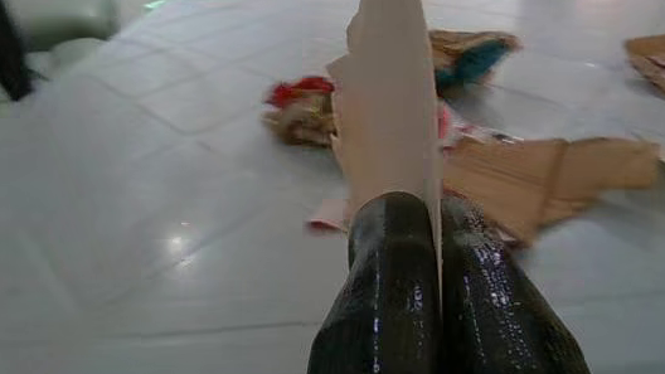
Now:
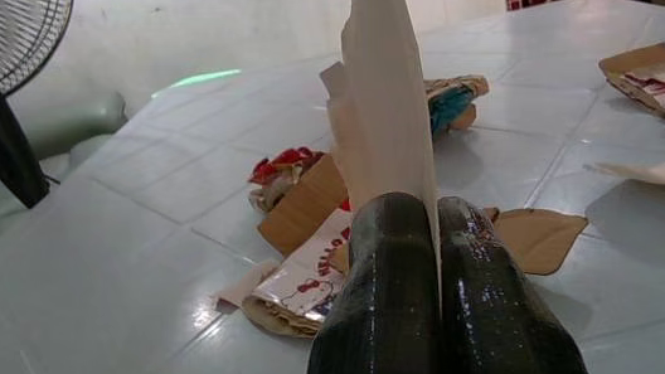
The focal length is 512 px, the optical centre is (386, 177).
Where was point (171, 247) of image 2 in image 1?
[176, 156]
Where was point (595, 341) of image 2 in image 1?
[599, 302]
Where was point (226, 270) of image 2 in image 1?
[233, 185]
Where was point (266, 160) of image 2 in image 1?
[284, 84]
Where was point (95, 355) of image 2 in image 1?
[97, 248]
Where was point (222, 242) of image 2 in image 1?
[229, 158]
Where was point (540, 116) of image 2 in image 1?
[558, 85]
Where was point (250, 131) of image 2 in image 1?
[258, 54]
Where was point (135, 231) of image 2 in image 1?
[137, 134]
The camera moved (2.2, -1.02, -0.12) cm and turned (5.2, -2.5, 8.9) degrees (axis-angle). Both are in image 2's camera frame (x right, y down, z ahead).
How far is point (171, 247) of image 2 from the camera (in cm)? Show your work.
Same point in image 1: (176, 156)
Lens distortion: small
Without the rotation = (176, 156) rotated by (-5.2, 2.5, -8.9) degrees = (204, 233)
Disparity in x = 204 - 171 = 33 px
Pixels from centre = 204 - 386 = -182 px
Depth = (focal length × move right - pixels from centre × move ahead) / disparity = (512 × 2.2 - (-182) × (-0.12)) / 33 = (1126.4 - 21.84) / 33 = 1104.56 / 33 = 33.5 cm
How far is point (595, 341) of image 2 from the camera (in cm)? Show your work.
Same point in image 1: (599, 302)
Lens distortion: small
Without the rotation = (599, 302) rotated by (-5.2, 2.5, -8.9) degrees = (653, 317)
Disparity in x = 653 - 595 = 58 px
Pixels from centre = 653 - 386 = 267 px
Depth = (focal length × move right - pixels from centre × move ahead) / disparity = (512 × 2.2 - 267 × (-0.12)) / 58 = (1126.4 - (-32.04)) / 58 = 1158.44 / 58 = 20.0 cm
